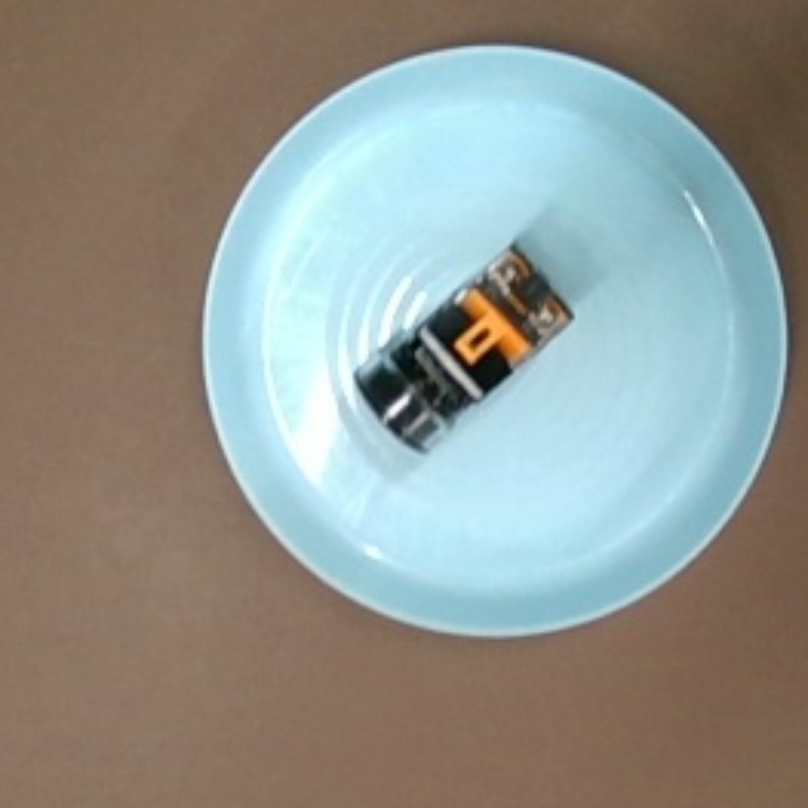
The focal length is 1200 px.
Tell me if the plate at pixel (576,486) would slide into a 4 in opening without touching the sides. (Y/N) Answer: N
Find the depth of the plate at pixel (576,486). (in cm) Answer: 40.1 cm
